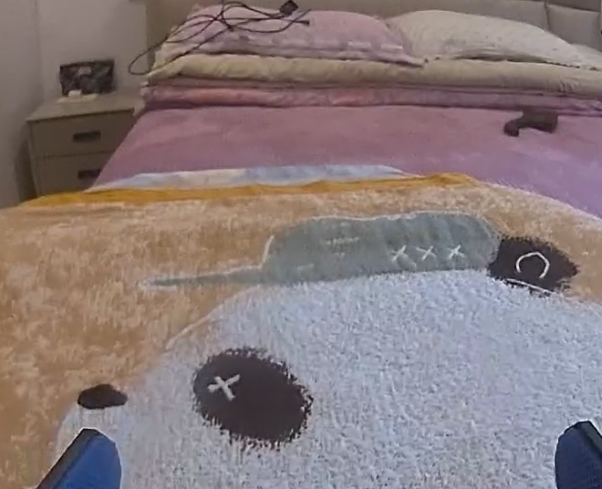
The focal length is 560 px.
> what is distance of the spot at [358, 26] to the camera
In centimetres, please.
Around 163.6 centimetres
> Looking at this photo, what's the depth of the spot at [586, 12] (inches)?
Around 82.7 inches
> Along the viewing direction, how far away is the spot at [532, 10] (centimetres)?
Around 206.7 centimetres
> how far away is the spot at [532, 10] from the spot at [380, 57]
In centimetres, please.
Around 97.6 centimetres
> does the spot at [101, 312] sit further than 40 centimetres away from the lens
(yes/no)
No
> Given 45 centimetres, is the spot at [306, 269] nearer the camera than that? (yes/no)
Yes
